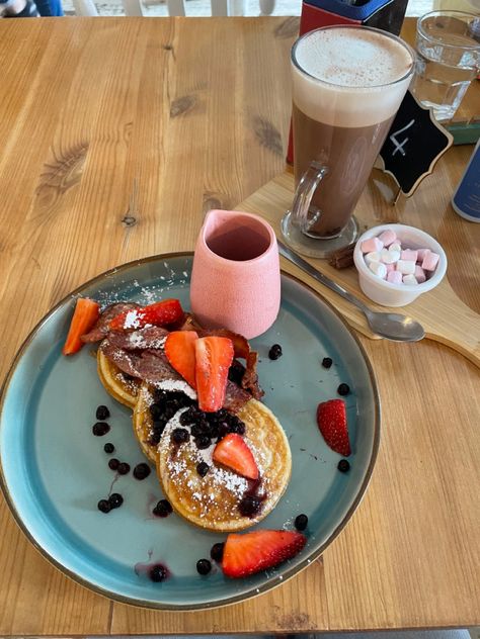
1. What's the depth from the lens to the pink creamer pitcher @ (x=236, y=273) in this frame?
about 46.1 cm
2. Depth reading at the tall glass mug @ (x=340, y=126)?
about 49.8 cm
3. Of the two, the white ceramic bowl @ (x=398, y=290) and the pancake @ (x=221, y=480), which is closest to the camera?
the pancake
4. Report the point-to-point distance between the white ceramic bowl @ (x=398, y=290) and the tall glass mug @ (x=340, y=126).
about 11.7 cm
